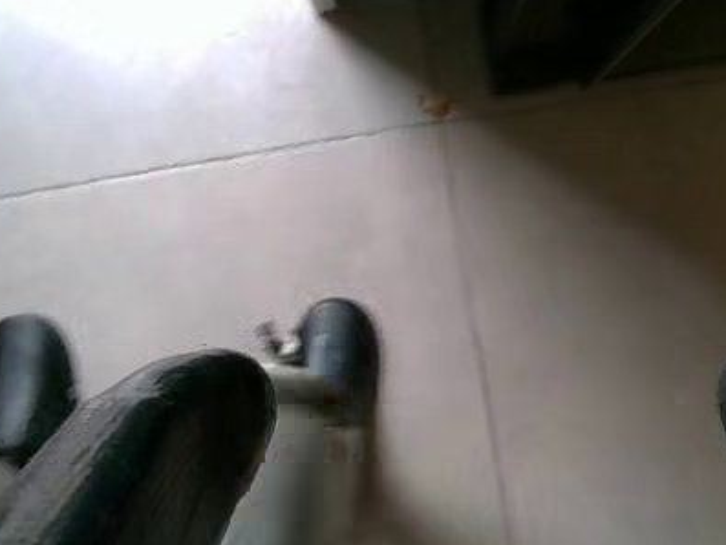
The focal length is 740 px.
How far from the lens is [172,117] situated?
680mm

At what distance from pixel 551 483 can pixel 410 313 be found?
19.8 cm

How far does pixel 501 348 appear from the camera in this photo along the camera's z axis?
2.126 ft

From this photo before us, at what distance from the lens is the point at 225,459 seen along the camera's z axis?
0.302 feet

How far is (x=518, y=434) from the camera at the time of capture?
64.6 centimetres

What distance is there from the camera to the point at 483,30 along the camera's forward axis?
2.099 ft

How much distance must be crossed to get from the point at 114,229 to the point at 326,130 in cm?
20.8

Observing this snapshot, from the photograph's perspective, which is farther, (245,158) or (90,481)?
(245,158)

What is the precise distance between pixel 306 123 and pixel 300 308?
162 millimetres

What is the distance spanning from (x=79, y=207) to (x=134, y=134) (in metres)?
0.081

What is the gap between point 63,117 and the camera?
692 mm

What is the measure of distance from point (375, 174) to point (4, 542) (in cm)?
60.9

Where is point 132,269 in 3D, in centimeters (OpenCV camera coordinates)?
(-20.3, -0.1, 68.5)

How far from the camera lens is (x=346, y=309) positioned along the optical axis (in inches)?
25.50

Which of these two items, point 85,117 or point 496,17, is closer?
point 496,17

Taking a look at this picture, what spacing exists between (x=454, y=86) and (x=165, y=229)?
284 mm

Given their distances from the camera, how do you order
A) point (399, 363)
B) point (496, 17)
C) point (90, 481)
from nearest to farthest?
point (90, 481)
point (496, 17)
point (399, 363)

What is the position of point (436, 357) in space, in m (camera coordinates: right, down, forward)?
(0.066, 0.076, 0.653)

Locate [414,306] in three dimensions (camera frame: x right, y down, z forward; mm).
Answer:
(46, 31, 655)

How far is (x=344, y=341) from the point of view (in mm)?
632

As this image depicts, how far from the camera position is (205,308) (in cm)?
67.8

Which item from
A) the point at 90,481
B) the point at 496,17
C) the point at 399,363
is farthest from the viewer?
the point at 399,363

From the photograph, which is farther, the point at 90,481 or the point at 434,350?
the point at 434,350
